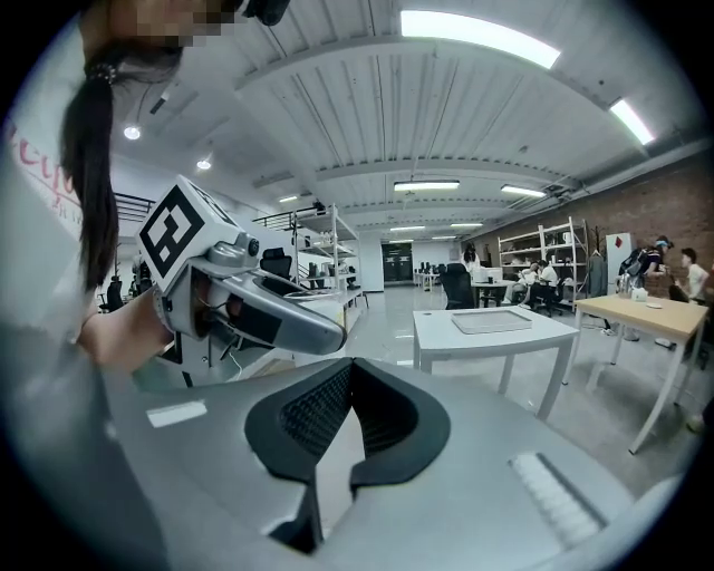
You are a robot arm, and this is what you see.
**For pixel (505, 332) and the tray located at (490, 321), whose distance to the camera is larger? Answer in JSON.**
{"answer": "tray located at (490, 321)"}

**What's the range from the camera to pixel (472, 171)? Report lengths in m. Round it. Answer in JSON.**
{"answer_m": 2.2}

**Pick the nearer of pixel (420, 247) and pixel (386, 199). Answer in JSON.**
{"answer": "pixel (386, 199)"}

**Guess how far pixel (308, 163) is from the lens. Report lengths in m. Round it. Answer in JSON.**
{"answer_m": 2.2}

